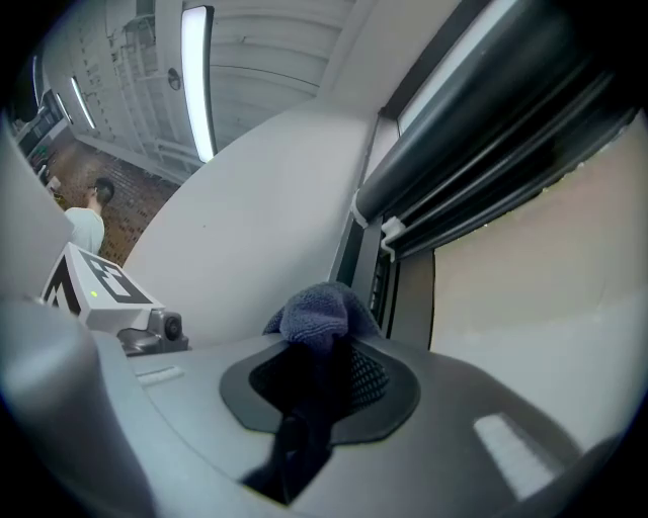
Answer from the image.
Prompt: Is the spot at (365, 155) farther from the camera than the cloth? True or false?
Response: True

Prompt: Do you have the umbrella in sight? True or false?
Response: False

